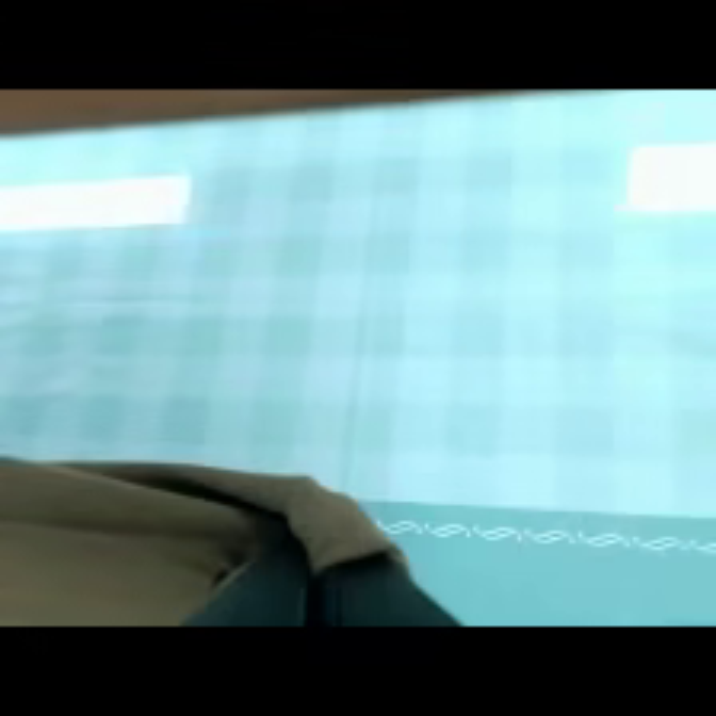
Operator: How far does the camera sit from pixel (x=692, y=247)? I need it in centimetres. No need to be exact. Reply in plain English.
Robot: The range from the camera to pixel (x=692, y=247) is 56 centimetres.
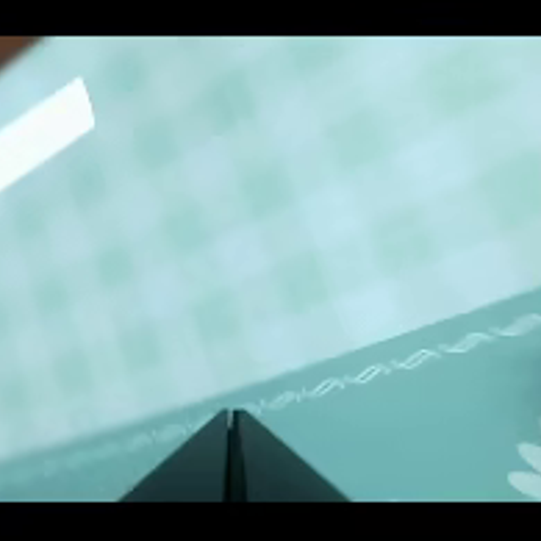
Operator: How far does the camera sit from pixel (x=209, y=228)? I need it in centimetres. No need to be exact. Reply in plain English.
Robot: The range from the camera to pixel (x=209, y=228) is 51 centimetres.
